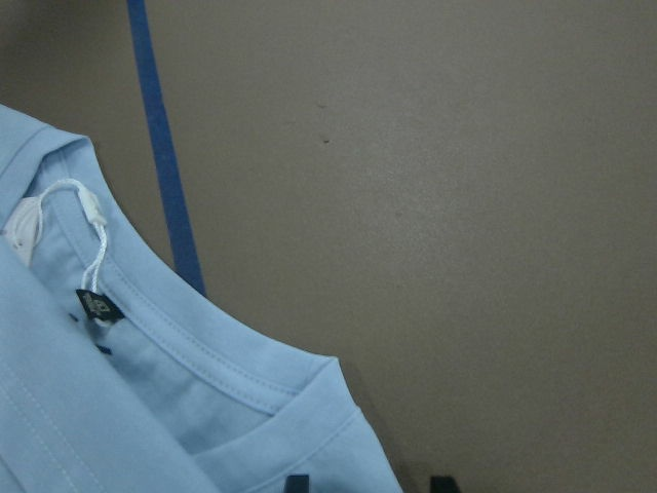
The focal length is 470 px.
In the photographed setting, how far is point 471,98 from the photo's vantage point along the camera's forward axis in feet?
0.746

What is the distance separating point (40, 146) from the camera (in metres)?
0.230

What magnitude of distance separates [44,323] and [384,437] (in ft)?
0.446

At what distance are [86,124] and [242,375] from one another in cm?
15.3

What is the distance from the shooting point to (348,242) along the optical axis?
198 mm

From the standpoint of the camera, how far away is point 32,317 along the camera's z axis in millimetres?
184

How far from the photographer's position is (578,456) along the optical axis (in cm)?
15.7

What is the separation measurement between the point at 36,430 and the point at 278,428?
8.6 centimetres

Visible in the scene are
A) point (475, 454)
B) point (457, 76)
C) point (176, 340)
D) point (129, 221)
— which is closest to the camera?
point (475, 454)

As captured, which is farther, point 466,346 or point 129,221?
point 129,221

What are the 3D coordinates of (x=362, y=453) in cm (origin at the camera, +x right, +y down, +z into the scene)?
(1.1, 7.1, 16.1)

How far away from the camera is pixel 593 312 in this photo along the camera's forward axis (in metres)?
0.178

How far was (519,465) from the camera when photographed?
15.8 cm

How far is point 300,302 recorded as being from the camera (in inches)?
7.43

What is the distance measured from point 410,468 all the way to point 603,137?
0.540 feet

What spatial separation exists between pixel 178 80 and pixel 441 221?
15.4cm

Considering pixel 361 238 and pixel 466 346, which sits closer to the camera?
pixel 466 346

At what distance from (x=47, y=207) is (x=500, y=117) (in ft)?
0.698

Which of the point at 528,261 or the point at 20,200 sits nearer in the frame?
the point at 528,261

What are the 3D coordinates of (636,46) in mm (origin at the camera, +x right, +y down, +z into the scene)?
(152, -98, 234)

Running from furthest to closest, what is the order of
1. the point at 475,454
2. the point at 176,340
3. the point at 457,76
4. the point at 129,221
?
the point at 457,76 > the point at 129,221 > the point at 176,340 > the point at 475,454

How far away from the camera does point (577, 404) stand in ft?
0.540

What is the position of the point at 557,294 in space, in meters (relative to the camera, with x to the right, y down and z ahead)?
(0.088, 0.019, 0.182)
